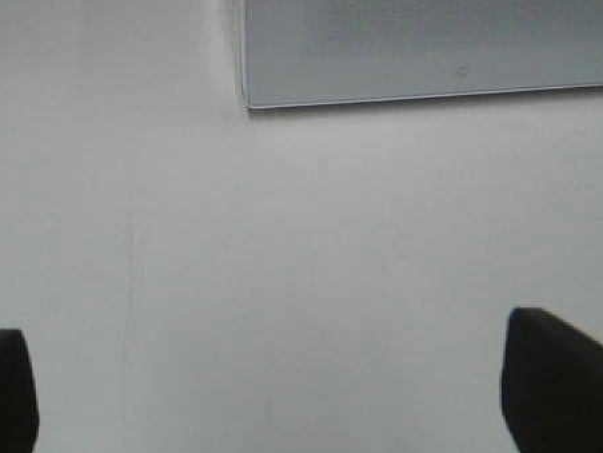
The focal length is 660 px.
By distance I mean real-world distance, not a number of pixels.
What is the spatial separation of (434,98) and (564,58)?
107 mm

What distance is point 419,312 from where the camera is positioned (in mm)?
437

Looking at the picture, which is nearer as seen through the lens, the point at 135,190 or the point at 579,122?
the point at 135,190

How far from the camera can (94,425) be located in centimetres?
38.1

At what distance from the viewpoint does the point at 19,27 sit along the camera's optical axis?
24.52 inches

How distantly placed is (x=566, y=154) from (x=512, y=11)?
4.71 inches

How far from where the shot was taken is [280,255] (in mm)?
462

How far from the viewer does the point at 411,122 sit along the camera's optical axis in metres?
0.552

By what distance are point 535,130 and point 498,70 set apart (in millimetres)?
58

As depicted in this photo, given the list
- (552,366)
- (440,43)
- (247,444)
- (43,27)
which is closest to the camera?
(552,366)

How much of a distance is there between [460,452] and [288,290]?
0.143 metres

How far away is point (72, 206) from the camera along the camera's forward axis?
1.584ft

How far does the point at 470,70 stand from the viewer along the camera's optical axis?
21.35 inches

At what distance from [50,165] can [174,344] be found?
0.636 feet

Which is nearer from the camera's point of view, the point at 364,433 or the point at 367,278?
the point at 364,433

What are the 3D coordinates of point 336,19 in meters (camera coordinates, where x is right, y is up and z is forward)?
(0.026, 0.153, 0.485)

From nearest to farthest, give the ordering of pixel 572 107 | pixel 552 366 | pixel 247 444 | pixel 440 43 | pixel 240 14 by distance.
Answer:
pixel 552 366
pixel 247 444
pixel 240 14
pixel 440 43
pixel 572 107

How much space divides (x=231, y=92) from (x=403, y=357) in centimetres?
28.0

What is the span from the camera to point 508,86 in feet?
1.844

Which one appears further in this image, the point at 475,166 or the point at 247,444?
the point at 475,166

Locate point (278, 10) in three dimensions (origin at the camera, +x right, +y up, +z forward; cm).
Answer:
(-1.7, 15.5, 46.8)

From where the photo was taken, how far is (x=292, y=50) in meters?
0.498

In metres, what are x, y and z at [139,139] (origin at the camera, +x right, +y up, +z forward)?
(-0.132, 0.071, 0.530)
